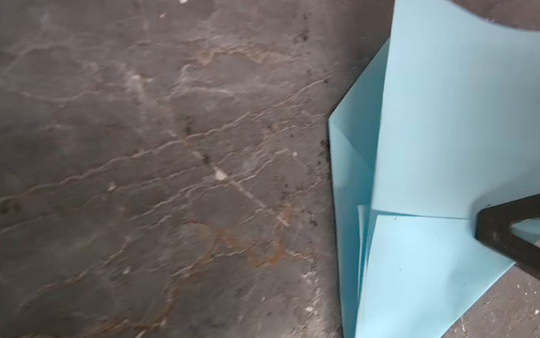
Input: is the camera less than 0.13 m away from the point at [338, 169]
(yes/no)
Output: No
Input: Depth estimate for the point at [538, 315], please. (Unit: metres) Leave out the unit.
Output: 0.219
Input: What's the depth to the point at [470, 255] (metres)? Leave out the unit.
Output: 0.153
